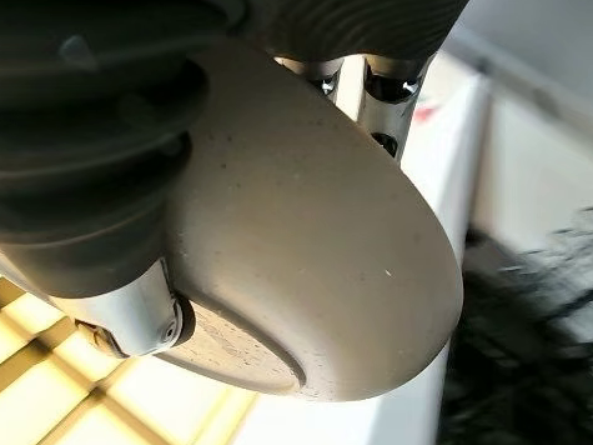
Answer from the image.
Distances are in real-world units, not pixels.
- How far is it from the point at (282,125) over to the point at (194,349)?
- 0.089 m
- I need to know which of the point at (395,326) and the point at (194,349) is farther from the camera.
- the point at (194,349)
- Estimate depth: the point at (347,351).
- 0.098 m
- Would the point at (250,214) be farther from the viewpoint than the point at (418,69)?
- no
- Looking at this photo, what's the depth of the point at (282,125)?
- 0.078 m
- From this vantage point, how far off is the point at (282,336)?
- 0.095 m
